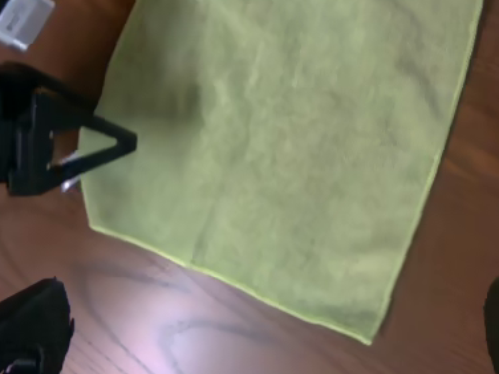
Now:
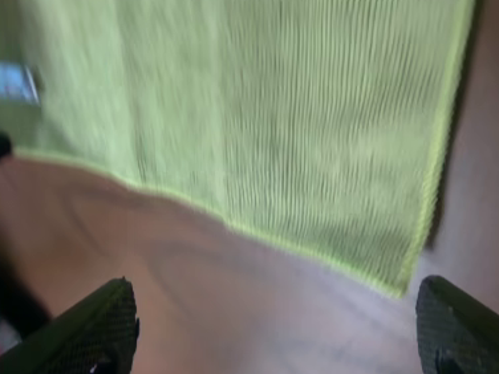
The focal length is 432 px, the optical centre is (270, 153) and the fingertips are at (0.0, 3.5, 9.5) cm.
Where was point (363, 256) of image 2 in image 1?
[350, 323]
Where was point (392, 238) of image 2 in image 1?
[367, 314]
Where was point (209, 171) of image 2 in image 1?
[253, 264]
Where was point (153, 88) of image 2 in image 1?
[229, 204]
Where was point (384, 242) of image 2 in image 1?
[362, 316]
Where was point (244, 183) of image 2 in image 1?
[281, 274]
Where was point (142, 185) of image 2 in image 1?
[187, 264]
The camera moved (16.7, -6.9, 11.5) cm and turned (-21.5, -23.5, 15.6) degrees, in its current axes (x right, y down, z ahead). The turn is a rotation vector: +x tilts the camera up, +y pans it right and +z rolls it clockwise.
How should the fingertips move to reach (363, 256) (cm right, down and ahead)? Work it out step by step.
Same point in image 1: (350, 323)
Lens distortion: small
Corrected for the turn = (350, 323) rotated by (21.5, 23.5, -15.6) degrees = (576, 111)
Shift in x = 576 - 363 = 213 px
Pixels from centre = 576 - 270 = 306 px
Depth = (focal length * move right - pixels from centre * move ahead) / shift = (432 * 16.7 - 306 * 11.5) / 213 = (7214.4 - 3519) / 213 = 3695.4 / 213 = 17.3 cm
Right of the camera = (x - centre x) * depth / focal length = (363 - 270) * 17.3 / 432 = 3.7 cm
Down from the camera = (y - centre y) * depth / focal length = (256 - 153) * 17.3 / 432 = 4.1 cm
From the fingertips = (right, down, depth) - fingertips = (3.7, 4.1, 17.3) - (0.0, 3.5, 9.5) = (3.7, 0.6, 7.8) cm
Between the fingers? no
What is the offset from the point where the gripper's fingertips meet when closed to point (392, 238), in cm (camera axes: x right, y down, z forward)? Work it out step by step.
Same point in image 1: (367, 314)
Lens distortion: small
Corrected for the turn = (367, 314) rotated by (21.5, 23.5, -15.6) degrees = (598, 97)
Shift in x = 598 - 392 = 206 px
Pixels from centre = 598 - 270 = 328 px
Depth = (focal length * move right - pixels from centre * move ahead) / shift = (432 * 16.7 - 328 * 11.5) / 206 = (7214.4 - 3772) / 206 = 3442.4 / 206 = 16.7 cm
Right of the camera = (x - centre x) * depth / focal length = (392 - 270) * 16.7 / 432 = 4.7 cm
Down from the camera = (y - centre y) * depth / focal length = (238 - 153) * 16.7 / 432 = 3.3 cm
From the fingertips = (right, down, depth) - fingertips = (4.7, 3.3, 16.7) - (0.0, 3.5, 9.5) = (4.7, -0.2, 7.2) cm
Between the fingers? no
